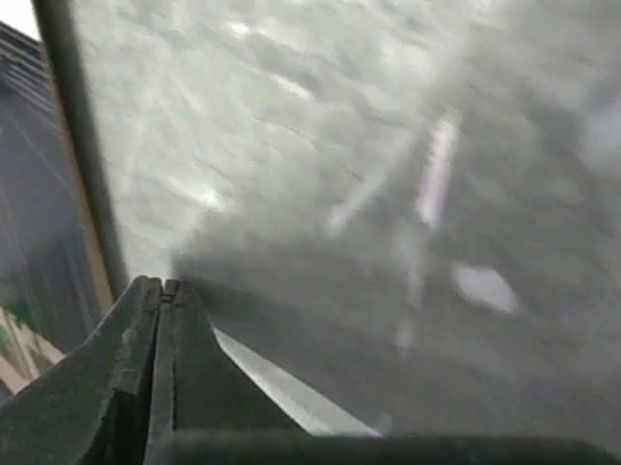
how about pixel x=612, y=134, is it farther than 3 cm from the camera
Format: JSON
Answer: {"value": true}
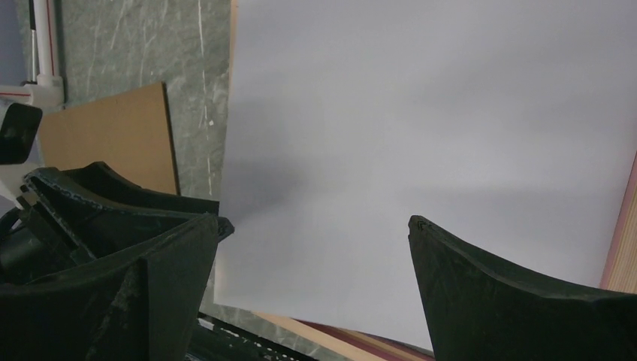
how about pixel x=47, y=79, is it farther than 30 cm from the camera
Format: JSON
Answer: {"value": true}
